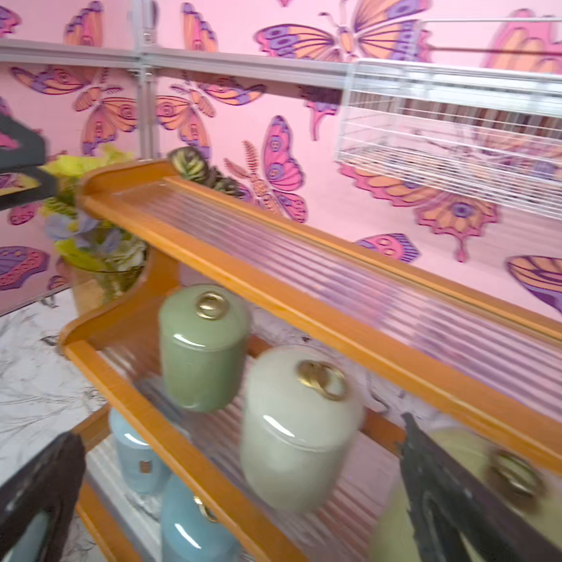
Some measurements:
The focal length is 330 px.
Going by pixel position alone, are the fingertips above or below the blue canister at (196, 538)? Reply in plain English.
The fingertips appear above the blue canister at (196, 538) in the picture.
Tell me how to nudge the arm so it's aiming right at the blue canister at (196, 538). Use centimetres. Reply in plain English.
It needs 3 cm to the left and 21 cm down.
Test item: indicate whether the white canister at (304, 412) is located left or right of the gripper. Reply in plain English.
My answer: right.
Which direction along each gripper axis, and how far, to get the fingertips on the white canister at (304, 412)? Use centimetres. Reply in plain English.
The hand-frame displacement from the fingertips to the white canister at (304, 412) is 4 cm to the right, 7 cm down and 8 cm forward.
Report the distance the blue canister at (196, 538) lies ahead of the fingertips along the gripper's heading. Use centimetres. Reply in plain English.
I'd say 8 cm.
